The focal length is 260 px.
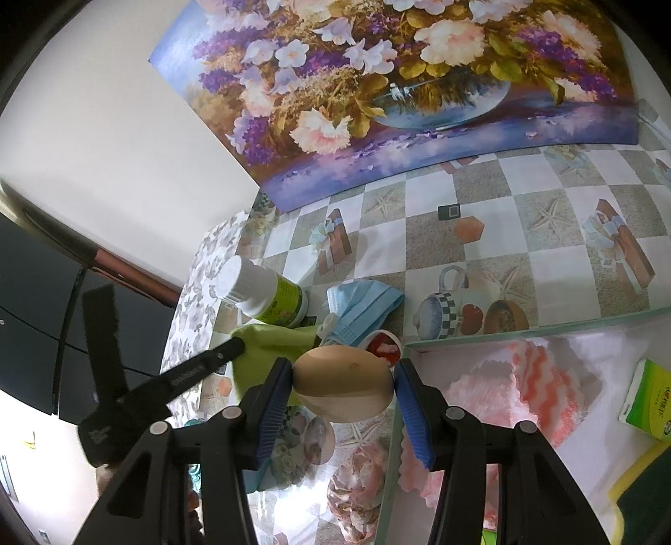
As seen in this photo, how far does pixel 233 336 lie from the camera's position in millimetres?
231

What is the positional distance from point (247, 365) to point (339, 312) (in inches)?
3.92

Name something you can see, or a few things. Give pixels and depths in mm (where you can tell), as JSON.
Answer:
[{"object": "cloth", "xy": [272, 339], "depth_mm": 228}, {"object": "blue face mask", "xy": [360, 306], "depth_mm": 219}, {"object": "bottle", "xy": [268, 293], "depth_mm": 258}, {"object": "glass tray", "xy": [545, 327]}, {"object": "yellow-green sponge", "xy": [641, 499]}, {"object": "flower painting", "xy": [419, 84], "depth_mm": 198}]

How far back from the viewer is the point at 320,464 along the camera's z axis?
216 mm

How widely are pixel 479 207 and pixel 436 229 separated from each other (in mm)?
53

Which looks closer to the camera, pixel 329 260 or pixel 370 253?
pixel 370 253

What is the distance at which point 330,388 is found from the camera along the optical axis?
0.109 meters

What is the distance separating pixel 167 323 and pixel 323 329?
1.444m

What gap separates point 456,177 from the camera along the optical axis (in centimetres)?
25.2

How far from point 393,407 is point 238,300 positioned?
178 mm

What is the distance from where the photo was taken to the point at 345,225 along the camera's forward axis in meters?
0.324

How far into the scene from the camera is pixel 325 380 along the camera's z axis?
0.356 feet

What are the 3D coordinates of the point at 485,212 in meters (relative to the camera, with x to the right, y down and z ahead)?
(0.143, -0.082, 0.217)

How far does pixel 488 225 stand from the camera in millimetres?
210

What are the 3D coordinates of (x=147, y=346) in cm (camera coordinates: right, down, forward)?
(-107.0, 28.7, 111.7)

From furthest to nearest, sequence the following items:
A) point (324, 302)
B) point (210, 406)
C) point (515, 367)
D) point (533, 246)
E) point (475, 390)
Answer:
point (210, 406)
point (324, 302)
point (533, 246)
point (475, 390)
point (515, 367)

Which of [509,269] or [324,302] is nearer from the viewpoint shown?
[509,269]

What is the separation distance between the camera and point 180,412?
40.0 centimetres
